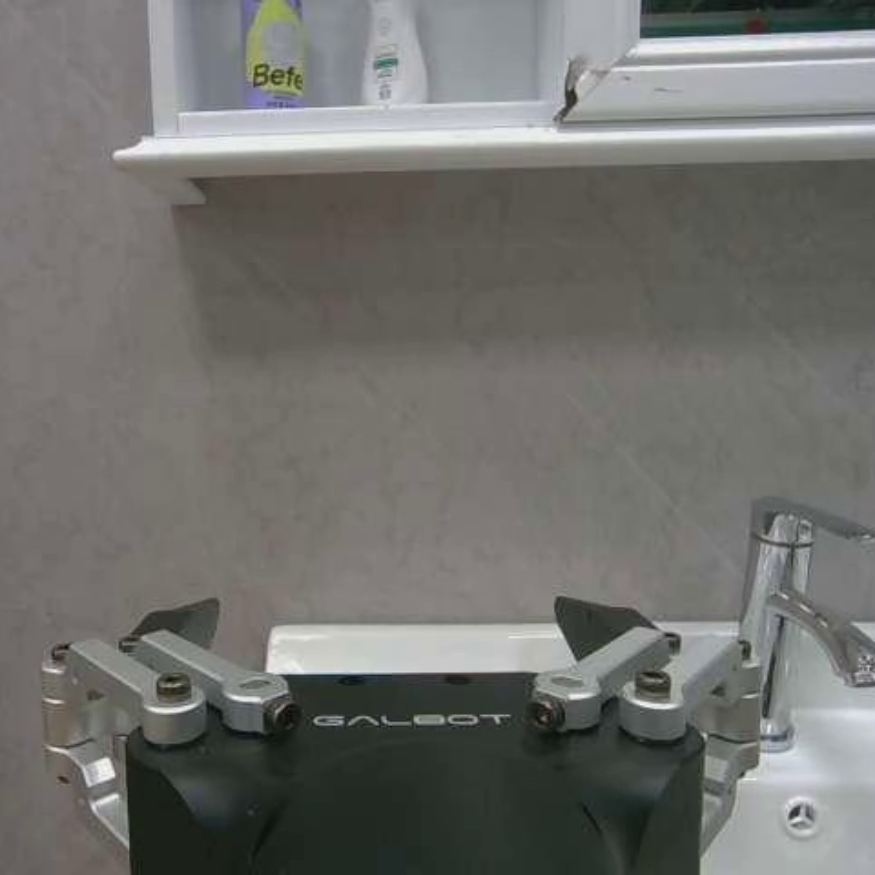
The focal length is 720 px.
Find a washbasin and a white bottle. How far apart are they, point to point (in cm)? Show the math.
Washbasin: pixel (841, 802), depth ≈ 50.2 cm
White bottle: pixel (394, 64), depth ≈ 50.1 cm
Gap across the image ≈ 60.9 cm
Depth gap = 50.2 - 50.1 = 0.1 cm
Total distance = √(gap across the image² + depth gap²) = √(60.9² + 0.1²) = 60.9 cm
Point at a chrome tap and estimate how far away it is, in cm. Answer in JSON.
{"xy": [779, 609], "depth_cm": 51.2}
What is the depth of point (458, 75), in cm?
56.7
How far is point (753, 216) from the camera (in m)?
0.569
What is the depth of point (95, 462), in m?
0.622
